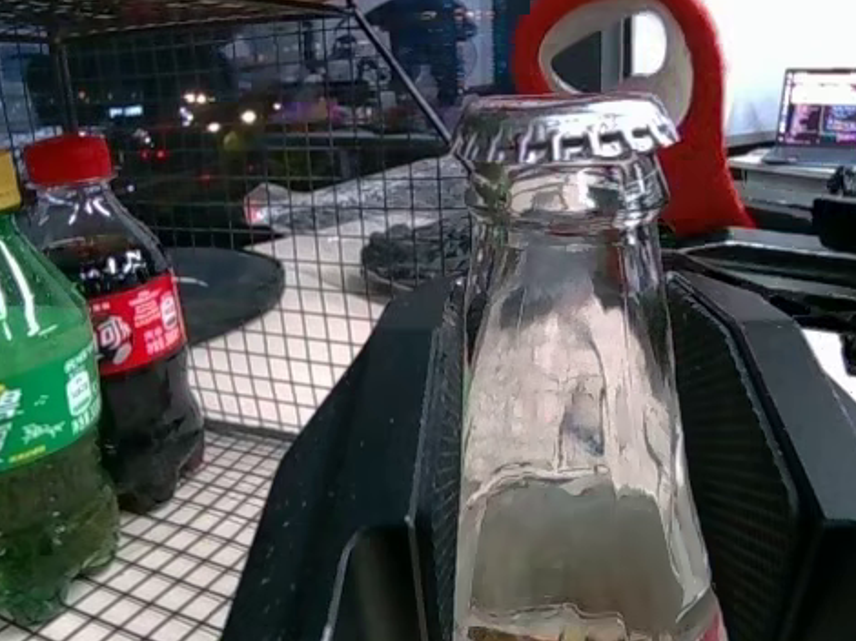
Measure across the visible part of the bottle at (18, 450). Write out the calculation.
Physical size: about 14.5 cm
Opposite edges: (18, 193), (18, 620)
Size in pixels = 620 - 193 = 427 px
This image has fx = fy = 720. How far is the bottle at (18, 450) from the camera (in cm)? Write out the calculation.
Depth = focal length * physical size / size in pixels = 720 * 14.5 / 427 = 24.4 cm
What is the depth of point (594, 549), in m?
0.09
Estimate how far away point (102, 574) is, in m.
0.27
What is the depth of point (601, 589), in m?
0.09
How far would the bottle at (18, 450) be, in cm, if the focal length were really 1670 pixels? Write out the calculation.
Depth = focal length * physical size / size in pixels = 1670 * 14.5 / 427 = 56.7 cm
